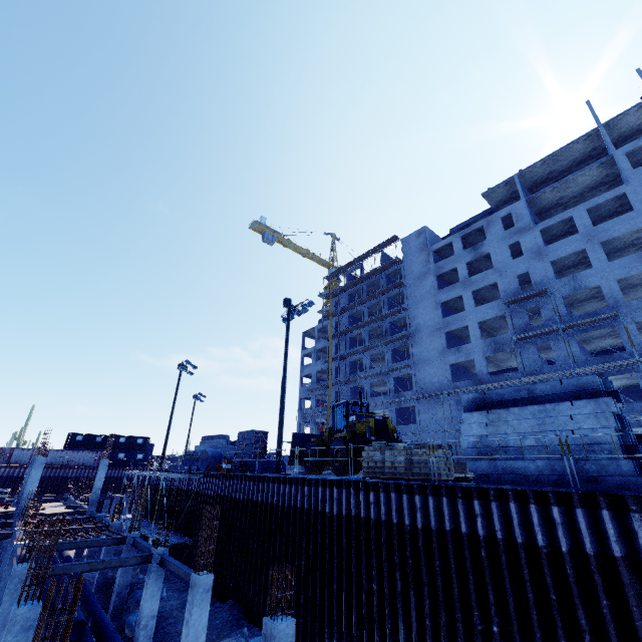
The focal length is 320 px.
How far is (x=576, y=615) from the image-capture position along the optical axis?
23.9ft

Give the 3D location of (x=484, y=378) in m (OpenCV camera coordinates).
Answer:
(17.06, 6.04, 33.59)

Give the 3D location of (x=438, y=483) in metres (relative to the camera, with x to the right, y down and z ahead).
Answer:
(3.92, 5.38, 10.66)

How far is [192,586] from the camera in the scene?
11586 millimetres

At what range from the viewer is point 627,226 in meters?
28.1

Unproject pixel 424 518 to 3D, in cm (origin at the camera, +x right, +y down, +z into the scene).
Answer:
(340, 646, 1052)

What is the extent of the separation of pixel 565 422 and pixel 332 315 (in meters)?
46.3

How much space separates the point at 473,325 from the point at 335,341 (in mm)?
23073

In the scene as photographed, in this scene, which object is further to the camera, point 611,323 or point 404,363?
point 404,363

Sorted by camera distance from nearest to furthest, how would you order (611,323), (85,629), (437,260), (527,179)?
(85,629), (611,323), (527,179), (437,260)

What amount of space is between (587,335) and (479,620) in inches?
1192

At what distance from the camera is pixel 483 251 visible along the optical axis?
37938 millimetres

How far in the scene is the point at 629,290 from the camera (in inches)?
1183

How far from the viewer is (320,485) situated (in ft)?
47.0

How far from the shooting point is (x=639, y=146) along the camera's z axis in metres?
29.3

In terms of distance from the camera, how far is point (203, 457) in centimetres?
2588

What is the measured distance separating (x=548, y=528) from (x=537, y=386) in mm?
3964

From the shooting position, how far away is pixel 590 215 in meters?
32.3

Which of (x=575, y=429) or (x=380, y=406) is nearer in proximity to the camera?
(x=575, y=429)

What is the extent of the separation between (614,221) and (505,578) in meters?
33.8

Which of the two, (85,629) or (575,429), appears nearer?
(575,429)

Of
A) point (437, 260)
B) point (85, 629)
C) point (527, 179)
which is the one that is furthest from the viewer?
point (437, 260)

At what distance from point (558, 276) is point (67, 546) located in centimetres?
4642
